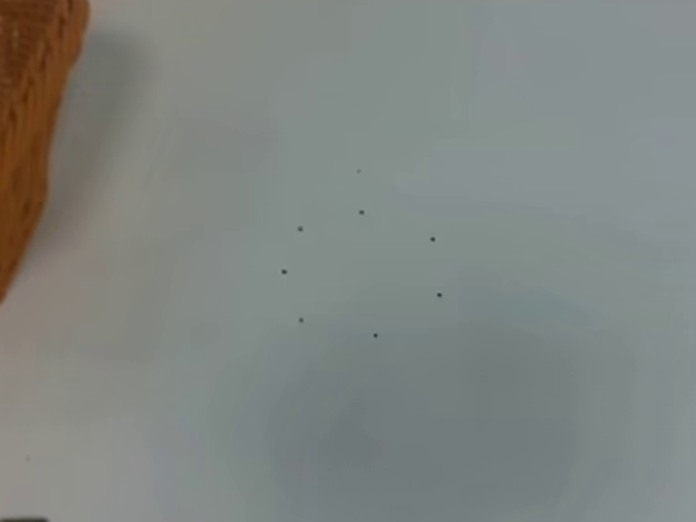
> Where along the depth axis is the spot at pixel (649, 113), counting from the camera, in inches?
23.9
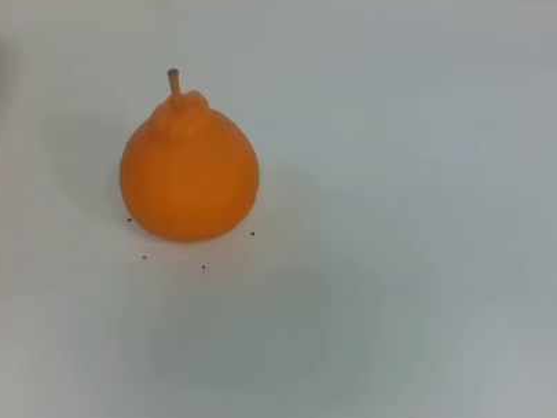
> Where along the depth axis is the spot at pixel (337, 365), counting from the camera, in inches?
17.7
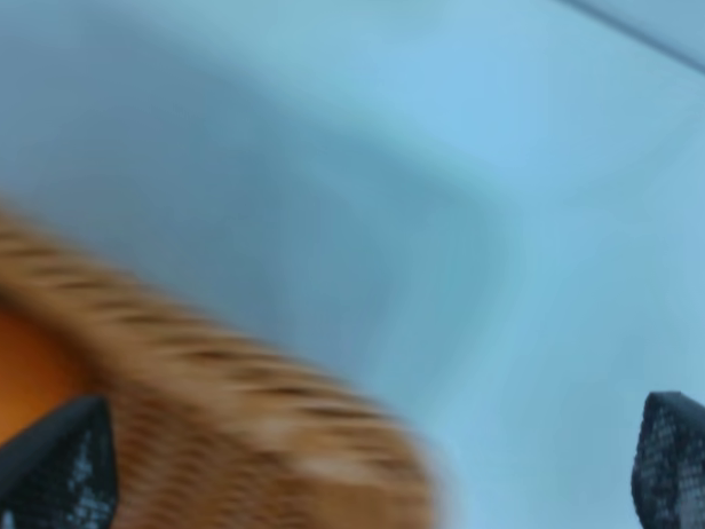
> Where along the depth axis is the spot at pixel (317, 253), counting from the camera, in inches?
11.9
